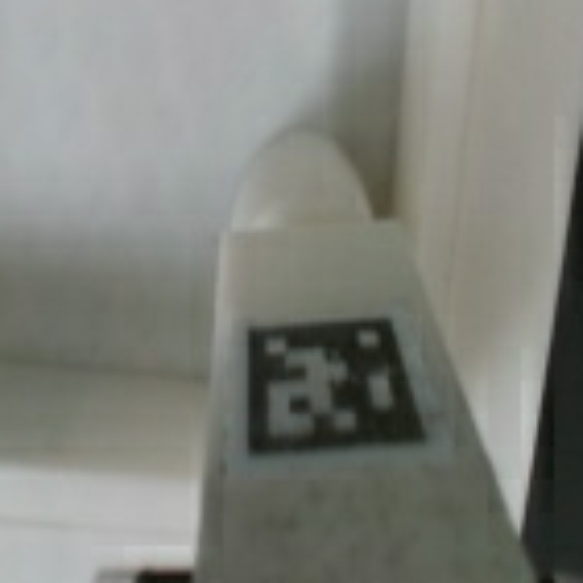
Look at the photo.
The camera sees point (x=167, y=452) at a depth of 133 millimeters.
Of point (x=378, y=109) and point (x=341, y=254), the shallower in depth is point (x=341, y=254).
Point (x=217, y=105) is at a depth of 138 millimeters.
